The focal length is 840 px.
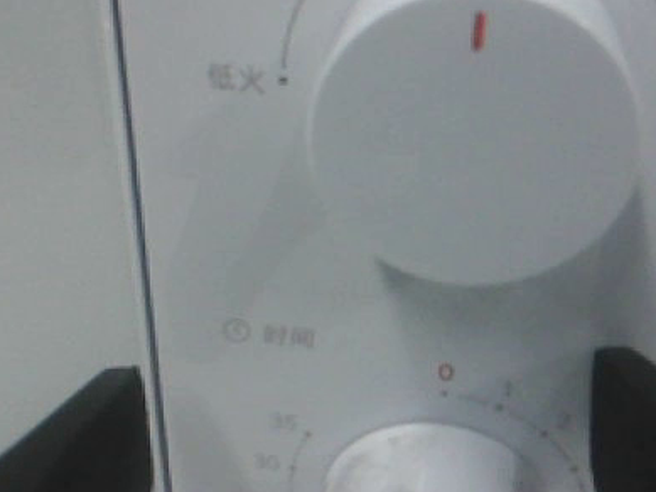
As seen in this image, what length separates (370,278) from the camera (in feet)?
0.399

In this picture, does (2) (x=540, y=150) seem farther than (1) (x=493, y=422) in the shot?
No

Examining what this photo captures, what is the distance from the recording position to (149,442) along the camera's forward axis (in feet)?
0.393

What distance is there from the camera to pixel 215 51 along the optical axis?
4.26 inches

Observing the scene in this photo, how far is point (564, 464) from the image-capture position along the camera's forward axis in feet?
0.438

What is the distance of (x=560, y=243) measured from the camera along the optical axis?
0.095 metres

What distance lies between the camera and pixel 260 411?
0.139 meters

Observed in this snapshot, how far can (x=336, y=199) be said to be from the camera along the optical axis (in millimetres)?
97

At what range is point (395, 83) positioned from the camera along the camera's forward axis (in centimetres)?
8.8

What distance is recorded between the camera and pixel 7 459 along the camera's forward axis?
0.094 metres

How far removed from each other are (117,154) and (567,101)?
0.209 feet

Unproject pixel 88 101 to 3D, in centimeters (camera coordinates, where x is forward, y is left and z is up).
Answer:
(11.6, 3.3, 2.0)

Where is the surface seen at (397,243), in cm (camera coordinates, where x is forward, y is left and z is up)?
(9.9, -0.8, 0.0)

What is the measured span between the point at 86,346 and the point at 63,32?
0.052 m

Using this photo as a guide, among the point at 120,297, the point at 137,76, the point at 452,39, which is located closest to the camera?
the point at 452,39

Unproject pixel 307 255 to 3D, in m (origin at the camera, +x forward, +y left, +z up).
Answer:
(0.121, 0.003, -0.001)

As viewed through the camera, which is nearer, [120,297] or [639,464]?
[639,464]

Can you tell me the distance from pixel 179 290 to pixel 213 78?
1.39 inches

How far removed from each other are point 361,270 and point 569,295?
0.029m

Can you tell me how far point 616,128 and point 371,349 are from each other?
55 mm

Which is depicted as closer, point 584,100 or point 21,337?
point 584,100

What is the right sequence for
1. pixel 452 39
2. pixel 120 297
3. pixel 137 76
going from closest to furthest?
pixel 452 39, pixel 137 76, pixel 120 297

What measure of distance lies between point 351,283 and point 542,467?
0.044 m
